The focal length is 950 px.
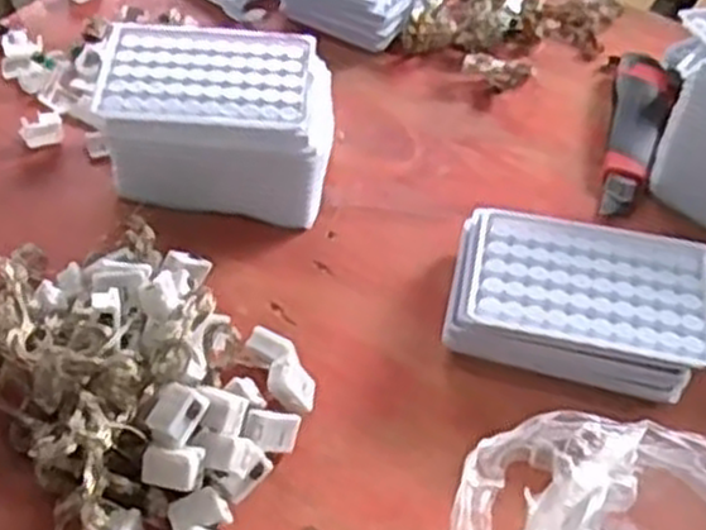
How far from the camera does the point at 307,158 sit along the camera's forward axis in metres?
0.566

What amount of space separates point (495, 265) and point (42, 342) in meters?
0.253

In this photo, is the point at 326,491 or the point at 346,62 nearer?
the point at 326,491

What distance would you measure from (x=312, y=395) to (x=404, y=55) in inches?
13.71

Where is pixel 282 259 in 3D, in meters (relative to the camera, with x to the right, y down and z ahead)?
(-0.043, -0.003, 0.575)

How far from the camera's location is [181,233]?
22.40 inches

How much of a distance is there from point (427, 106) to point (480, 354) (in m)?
0.239

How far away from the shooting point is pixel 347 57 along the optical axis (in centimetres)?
74.1

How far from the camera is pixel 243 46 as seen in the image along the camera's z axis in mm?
605

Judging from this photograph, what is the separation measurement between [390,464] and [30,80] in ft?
1.270

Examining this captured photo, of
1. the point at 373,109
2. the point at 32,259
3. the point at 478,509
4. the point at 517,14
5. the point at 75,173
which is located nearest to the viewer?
the point at 478,509

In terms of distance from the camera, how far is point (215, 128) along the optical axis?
553 mm

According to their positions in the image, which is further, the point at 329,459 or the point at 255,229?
the point at 255,229

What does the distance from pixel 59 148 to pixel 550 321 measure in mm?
337

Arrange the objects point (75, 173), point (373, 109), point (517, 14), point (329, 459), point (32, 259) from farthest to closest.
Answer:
point (517, 14) > point (373, 109) > point (75, 173) > point (32, 259) > point (329, 459)

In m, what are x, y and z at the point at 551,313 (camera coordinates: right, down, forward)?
(0.106, 0.026, 0.521)

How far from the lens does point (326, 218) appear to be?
0.605 metres

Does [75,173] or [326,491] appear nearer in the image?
[326,491]

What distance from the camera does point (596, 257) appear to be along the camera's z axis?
1.828ft

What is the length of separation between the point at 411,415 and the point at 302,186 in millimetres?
157

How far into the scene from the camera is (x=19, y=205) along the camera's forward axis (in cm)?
58.4

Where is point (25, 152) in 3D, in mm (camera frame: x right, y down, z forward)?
(-216, -75, 613)

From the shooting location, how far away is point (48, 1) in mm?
732
